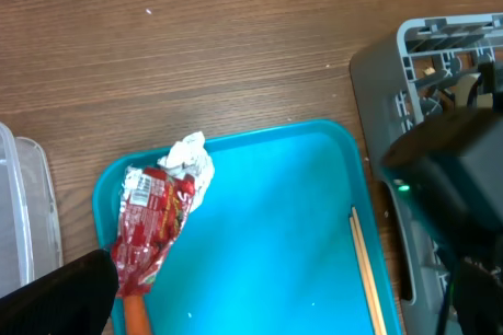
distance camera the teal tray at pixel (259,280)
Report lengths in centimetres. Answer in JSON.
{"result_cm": 40.5}
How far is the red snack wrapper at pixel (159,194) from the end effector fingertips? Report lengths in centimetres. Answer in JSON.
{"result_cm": 29.3}
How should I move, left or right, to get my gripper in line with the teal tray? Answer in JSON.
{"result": "left"}
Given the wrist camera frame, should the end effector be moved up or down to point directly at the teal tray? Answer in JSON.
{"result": "down"}
